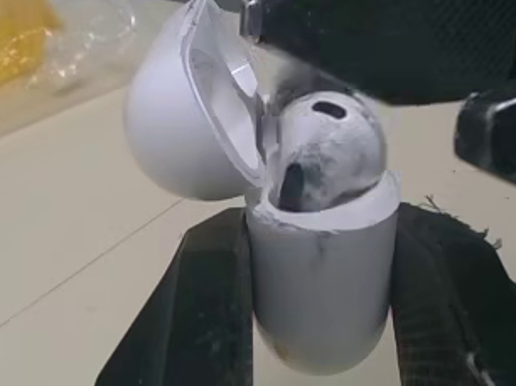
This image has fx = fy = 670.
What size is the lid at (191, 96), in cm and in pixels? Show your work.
Actual size ≈ 2.5 cm
Edges: (187, 4), (196, 198)
Size in pixels = √((196 − 187)² + (198 − 4)²) = 194 px
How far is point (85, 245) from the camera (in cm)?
35.0
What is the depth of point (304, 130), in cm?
8.0
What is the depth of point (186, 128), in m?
0.074
